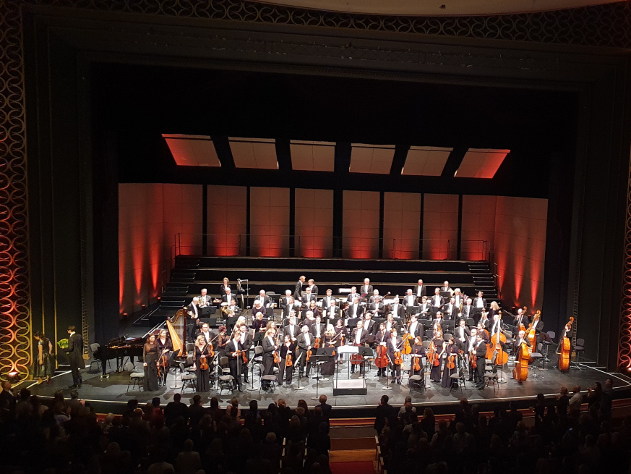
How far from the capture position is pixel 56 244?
1166cm

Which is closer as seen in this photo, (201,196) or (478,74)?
(478,74)

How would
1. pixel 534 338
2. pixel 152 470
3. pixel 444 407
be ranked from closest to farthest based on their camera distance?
pixel 152 470 < pixel 444 407 < pixel 534 338

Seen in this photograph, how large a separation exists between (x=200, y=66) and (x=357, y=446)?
315 inches

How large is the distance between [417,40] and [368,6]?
1334 millimetres

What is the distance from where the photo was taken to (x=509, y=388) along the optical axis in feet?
36.8

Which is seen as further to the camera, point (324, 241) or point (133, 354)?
point (324, 241)

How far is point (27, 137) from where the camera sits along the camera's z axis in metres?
11.1

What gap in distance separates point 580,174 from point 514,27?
11.8 ft

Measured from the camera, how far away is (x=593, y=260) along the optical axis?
42.2ft

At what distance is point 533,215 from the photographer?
1707 cm

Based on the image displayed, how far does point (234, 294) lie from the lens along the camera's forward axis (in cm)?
1555

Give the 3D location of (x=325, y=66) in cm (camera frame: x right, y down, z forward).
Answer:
(21, -361, 1219)

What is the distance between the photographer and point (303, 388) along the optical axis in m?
11.0

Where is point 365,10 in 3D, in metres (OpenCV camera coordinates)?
(1.00, -4.53, 11.54)

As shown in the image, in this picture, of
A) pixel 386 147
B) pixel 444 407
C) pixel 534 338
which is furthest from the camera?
pixel 386 147

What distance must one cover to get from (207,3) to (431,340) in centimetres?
790

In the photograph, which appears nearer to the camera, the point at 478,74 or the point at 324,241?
the point at 478,74

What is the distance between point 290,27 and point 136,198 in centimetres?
745

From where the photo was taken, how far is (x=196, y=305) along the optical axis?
1337 cm

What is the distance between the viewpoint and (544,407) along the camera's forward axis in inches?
327

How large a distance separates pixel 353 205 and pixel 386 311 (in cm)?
713

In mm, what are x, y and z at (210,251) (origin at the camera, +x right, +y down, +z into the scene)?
(-3518, 486, 19443)
